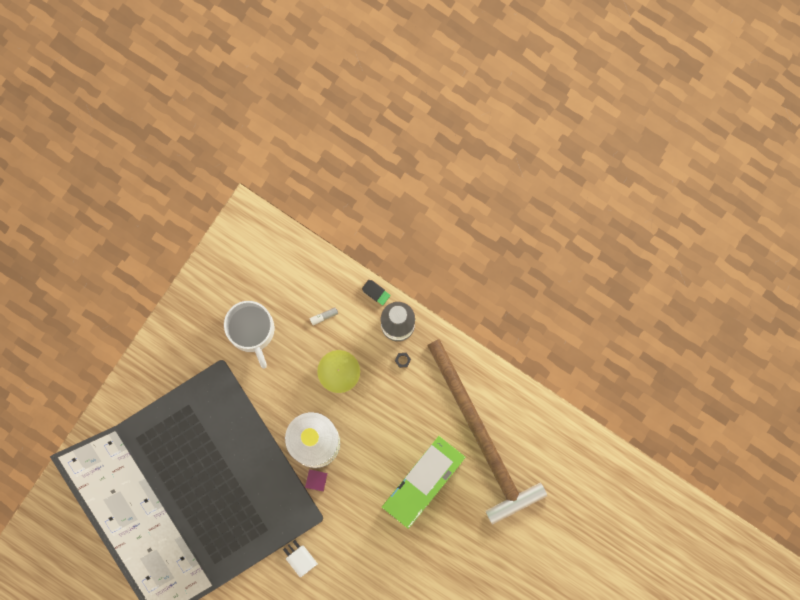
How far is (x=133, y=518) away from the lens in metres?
4.728

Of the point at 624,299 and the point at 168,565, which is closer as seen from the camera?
the point at 168,565

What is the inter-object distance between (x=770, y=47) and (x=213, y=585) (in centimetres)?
170.2

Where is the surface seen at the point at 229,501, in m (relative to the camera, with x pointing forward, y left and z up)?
(4.820, 0.301, -0.355)

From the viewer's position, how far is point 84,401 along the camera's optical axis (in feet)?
18.242

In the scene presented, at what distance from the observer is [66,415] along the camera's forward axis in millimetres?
5558

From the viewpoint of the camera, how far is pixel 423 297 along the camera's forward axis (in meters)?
5.578

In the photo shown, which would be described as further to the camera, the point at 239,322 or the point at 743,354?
the point at 743,354

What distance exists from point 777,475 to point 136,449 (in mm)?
1429

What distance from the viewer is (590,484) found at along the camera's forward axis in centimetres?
483.6

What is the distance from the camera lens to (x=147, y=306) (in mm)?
5576

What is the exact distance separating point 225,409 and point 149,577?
34.5cm

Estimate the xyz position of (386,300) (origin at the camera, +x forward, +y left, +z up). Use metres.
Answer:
(4.847, 0.024, -0.001)

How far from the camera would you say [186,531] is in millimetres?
4817

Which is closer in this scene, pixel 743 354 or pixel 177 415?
pixel 177 415

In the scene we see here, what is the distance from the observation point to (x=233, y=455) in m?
4.828

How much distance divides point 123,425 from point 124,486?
0.419 feet

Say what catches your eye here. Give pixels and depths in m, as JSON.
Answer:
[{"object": "hammer", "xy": [485, 443], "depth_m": 4.817}, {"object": "block", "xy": [316, 480], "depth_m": 4.804}]
